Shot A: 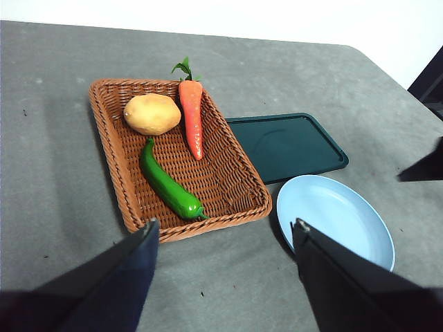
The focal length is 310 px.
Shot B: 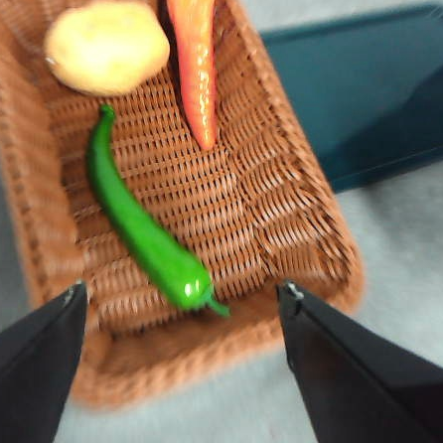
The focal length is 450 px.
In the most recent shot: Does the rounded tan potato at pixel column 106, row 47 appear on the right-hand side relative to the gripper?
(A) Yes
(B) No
B
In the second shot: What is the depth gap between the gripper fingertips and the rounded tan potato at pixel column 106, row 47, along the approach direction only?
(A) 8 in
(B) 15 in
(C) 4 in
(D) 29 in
A
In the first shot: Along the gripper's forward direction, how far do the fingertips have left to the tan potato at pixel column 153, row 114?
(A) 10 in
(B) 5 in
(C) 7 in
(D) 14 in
D
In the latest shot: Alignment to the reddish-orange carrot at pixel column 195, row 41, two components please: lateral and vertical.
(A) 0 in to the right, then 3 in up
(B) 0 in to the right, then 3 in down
A
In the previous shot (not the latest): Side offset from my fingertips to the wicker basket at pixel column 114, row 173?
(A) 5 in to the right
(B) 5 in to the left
B
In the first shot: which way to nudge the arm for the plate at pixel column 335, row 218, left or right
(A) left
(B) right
B
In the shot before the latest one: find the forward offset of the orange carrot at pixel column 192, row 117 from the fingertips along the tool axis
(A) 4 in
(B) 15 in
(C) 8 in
B
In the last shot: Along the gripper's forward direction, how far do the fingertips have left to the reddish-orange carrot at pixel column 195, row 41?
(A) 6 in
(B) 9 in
B
